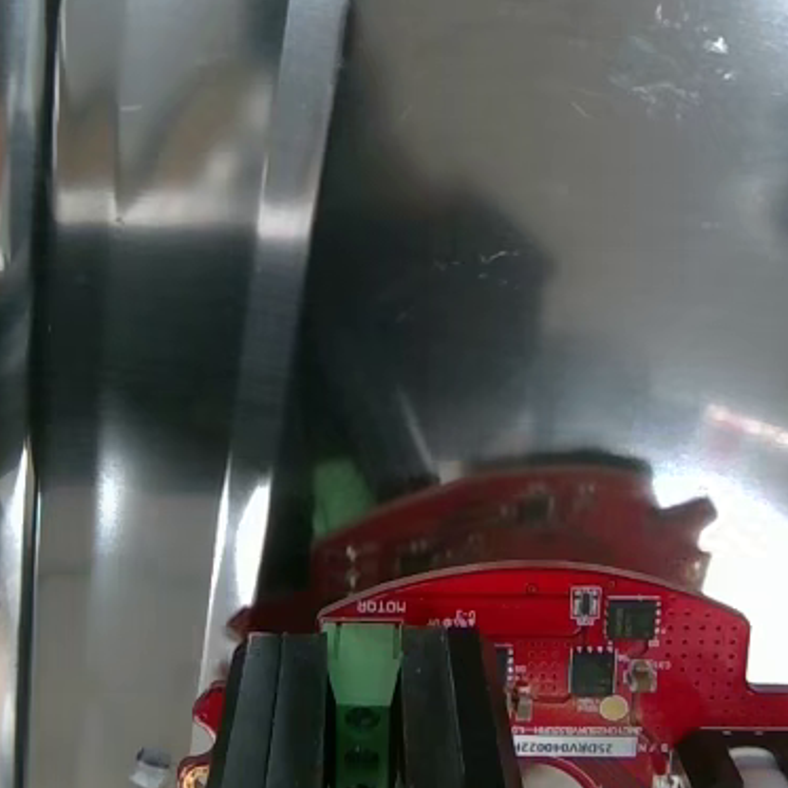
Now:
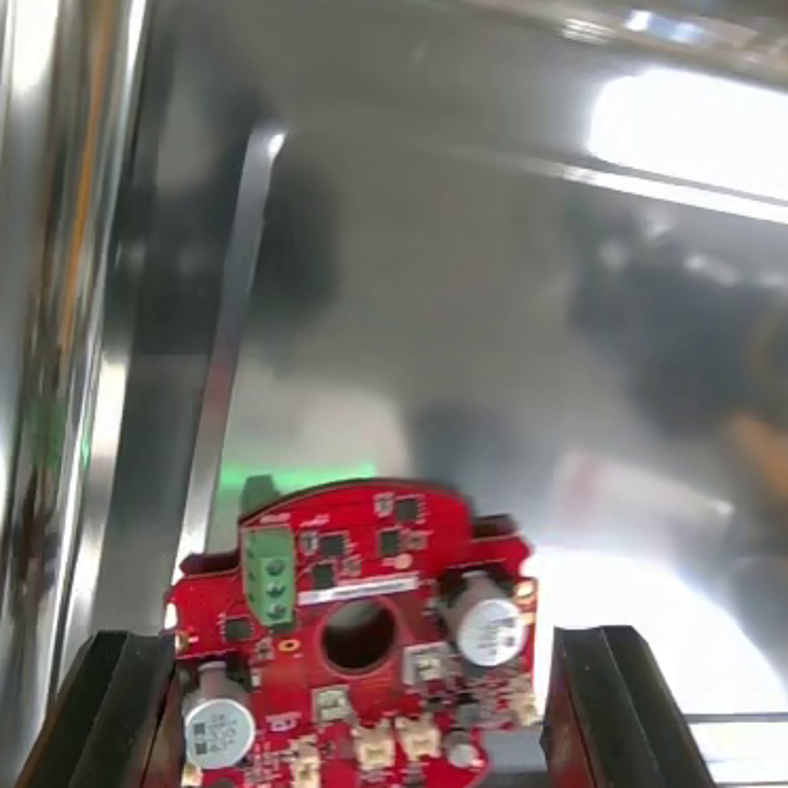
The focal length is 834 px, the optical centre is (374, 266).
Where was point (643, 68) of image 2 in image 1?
out of view
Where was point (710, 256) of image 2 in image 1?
out of view
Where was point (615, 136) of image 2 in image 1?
out of view
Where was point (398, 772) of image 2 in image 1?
out of view
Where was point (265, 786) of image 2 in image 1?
out of view
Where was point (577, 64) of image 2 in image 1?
out of view
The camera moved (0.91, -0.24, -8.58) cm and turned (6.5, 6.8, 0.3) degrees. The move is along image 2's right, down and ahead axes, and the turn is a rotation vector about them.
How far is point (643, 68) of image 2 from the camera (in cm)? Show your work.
Same point in image 1: out of view, so can't triangulate
Estimated depth ~ 18.3 cm
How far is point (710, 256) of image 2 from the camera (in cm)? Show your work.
Same point in image 1: out of view, so can't triangulate
Estimated depth ~ 20.0 cm
